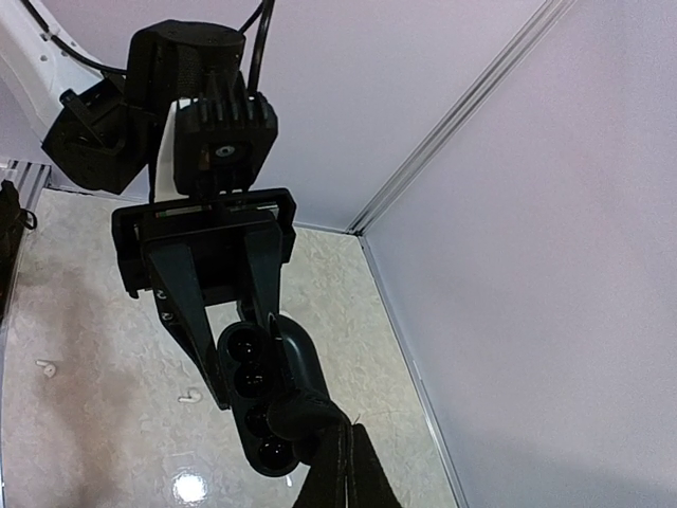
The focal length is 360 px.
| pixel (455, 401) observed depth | 64.4 cm |
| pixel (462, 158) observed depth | 69.6 cm |
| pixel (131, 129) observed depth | 21.0 cm |
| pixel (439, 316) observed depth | 70.5 cm |
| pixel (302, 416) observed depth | 9.1 cm |
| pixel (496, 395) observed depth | 57.5 cm |
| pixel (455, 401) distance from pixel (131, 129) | 68.3 cm |
